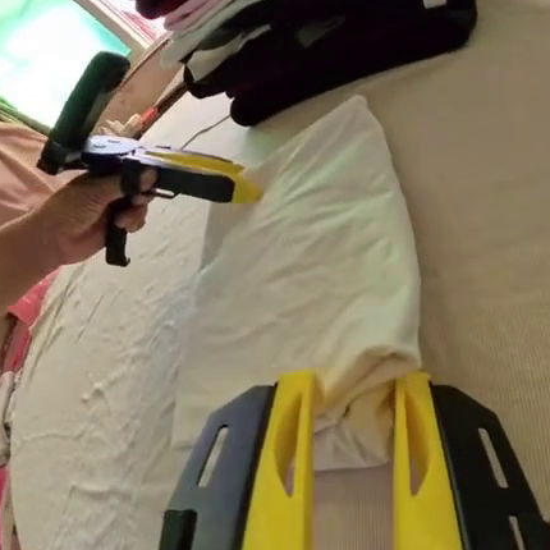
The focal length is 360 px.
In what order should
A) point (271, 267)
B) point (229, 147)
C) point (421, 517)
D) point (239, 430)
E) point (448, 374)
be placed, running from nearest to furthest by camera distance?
point (421, 517)
point (239, 430)
point (448, 374)
point (271, 267)
point (229, 147)

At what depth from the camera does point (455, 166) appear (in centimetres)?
21.8

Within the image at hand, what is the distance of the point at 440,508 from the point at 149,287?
391mm

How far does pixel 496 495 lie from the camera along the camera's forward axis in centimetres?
5.7

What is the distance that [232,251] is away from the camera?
30.5cm

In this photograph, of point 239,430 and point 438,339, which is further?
point 438,339

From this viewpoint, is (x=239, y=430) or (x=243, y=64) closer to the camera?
(x=239, y=430)

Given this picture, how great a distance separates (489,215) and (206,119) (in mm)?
556

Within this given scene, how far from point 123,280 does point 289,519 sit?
0.462 metres

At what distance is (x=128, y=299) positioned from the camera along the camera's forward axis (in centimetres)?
42.9

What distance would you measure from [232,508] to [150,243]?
44.2cm

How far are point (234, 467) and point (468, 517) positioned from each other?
2.16 inches

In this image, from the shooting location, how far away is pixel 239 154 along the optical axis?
0.436 m

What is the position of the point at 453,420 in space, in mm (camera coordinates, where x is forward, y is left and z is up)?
(81, -47, -37)

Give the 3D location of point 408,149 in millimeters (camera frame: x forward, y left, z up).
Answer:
(256, -94, 98)

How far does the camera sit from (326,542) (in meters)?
0.140

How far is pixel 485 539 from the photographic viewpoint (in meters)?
0.048

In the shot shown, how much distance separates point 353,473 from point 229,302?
0.157 m

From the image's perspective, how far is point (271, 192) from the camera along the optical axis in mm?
313

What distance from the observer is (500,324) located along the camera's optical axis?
0.146m

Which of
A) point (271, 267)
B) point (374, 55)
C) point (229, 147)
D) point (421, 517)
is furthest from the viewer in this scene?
point (229, 147)

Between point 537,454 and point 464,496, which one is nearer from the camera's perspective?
point 464,496

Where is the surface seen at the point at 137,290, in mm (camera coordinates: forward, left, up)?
(422, 163, -12)
